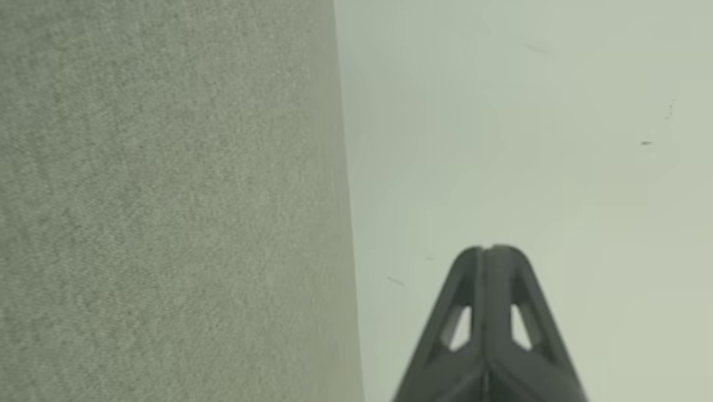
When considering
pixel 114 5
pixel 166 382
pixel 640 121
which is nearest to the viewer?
pixel 114 5

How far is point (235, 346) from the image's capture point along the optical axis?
0.839 feet

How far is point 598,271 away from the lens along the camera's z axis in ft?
1.980

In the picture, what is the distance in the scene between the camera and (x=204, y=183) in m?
0.224

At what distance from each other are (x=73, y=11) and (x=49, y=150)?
0.033 metres

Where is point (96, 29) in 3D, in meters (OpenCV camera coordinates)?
(-0.063, -0.042, 0.169)

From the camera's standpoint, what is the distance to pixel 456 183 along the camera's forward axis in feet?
2.002

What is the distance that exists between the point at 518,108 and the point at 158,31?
41.7cm

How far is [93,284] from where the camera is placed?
18.0 cm

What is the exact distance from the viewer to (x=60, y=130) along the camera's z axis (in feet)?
0.536

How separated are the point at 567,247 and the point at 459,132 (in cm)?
15.6

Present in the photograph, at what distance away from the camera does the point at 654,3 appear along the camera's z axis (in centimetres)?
48.5

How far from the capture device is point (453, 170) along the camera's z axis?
0.605m

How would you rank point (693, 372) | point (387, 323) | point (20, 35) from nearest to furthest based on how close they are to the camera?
1. point (20, 35)
2. point (693, 372)
3. point (387, 323)

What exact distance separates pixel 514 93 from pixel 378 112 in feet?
0.411

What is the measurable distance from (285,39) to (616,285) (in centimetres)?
45.5

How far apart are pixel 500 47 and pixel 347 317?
10.73 inches

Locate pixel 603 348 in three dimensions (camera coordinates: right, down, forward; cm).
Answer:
(24.8, 15.0, 62.7)

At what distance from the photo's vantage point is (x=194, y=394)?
23.2 centimetres

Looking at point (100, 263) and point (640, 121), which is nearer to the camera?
point (100, 263)

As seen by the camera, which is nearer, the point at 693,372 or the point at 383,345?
the point at 693,372

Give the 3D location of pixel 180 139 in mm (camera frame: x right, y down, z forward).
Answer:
(-53, -19, 208)

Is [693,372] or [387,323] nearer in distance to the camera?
[693,372]
